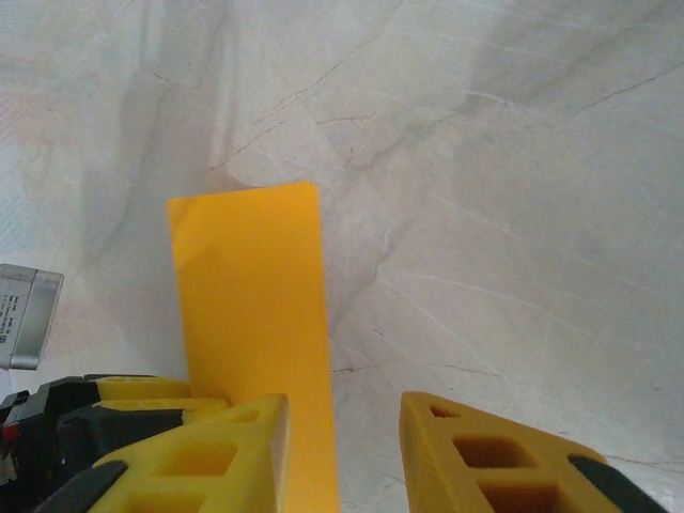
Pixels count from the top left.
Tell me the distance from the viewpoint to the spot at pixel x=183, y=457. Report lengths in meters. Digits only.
0.070

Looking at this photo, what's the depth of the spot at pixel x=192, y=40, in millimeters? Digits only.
218

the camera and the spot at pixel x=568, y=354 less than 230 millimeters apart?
yes

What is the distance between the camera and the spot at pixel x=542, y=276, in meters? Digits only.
0.123

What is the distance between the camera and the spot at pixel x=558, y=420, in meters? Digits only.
0.125

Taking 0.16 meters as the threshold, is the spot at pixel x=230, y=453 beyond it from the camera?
no

